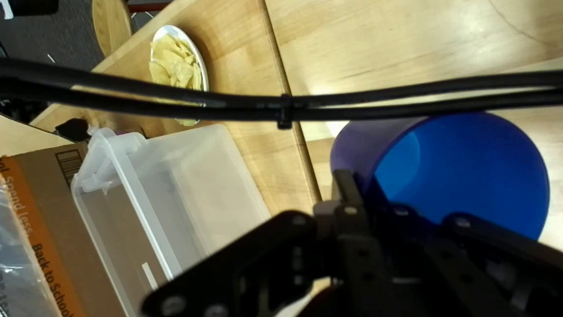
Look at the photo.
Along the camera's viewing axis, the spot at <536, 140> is 24.3 centimeters out.
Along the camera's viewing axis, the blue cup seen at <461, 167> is 19.8 centimeters out.
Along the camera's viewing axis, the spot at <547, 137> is 23.8 centimeters out.
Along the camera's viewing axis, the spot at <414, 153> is 22.6 centimeters out.
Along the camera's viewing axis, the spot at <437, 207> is 20.6 centimeters out.
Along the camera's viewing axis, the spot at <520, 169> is 16.8 centimeters out.
